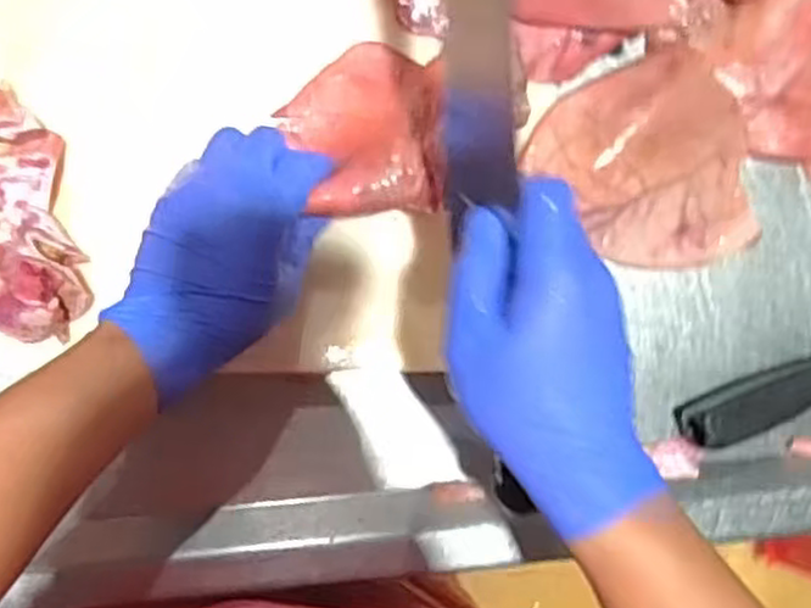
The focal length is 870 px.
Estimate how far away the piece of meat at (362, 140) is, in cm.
47.2
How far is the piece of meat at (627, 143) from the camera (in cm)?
51.8
